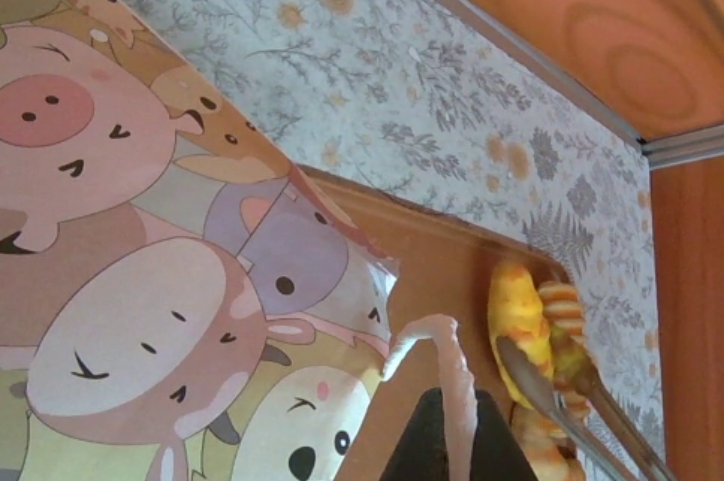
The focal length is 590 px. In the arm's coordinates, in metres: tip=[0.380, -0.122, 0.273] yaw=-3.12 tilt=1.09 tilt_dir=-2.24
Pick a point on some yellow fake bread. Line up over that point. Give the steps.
Yellow fake bread: pixel (518, 308)
Going straight down, the gripper lands at: (3, 399)
Gap right in the image ≈ 0.355 m
Gap up in the image ≈ 0.073 m
Image right, in the arm's axes = (cos(yaw), sin(yaw)) = (cos(-3.12), sin(-3.12)) = (-1.000, -0.022)
Image up, in the arm's axes = (-sin(yaw), cos(yaw)) = (0.022, -1.000)
Move = gap right × image right + gap up × image up = 0.355 × (-1.000, -0.022) + 0.073 × (0.022, -1.000) = (-0.353, -0.081) m
Goal = tip + move = (0.380, -0.122) + (-0.353, -0.081) = (0.027, -0.203) m
Length of the move = √((-0.353)² + (-0.081)²) = 0.362 m
Lined up before the move (within 0.02 m)? 0.362 ≥ 0.02, so no
